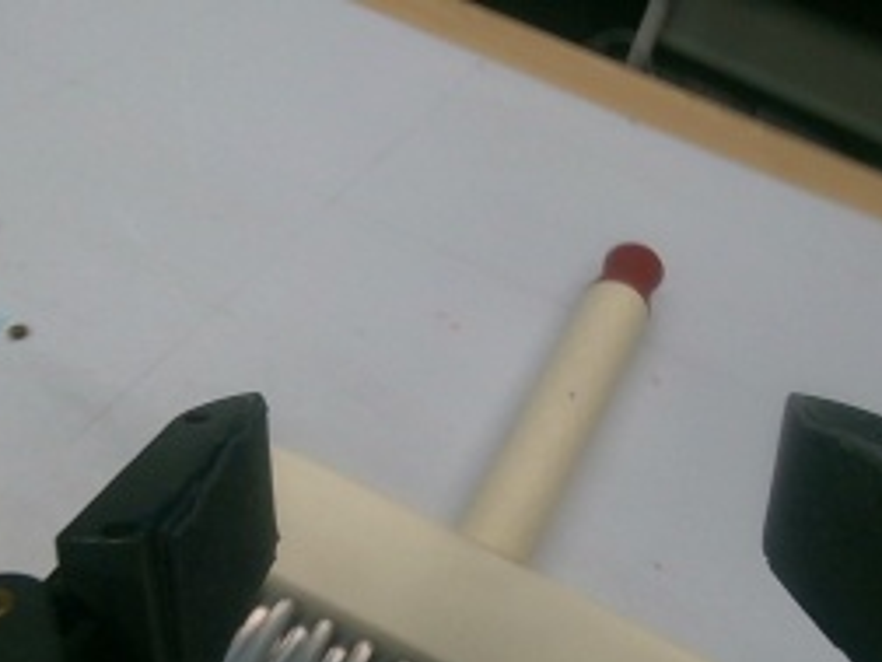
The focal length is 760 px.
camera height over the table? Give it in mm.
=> ~179 millimeters
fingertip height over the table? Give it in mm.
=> ~89 millimeters
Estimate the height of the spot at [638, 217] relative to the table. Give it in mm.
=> ~0 millimeters
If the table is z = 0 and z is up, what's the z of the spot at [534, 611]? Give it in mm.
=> ~16 millimeters
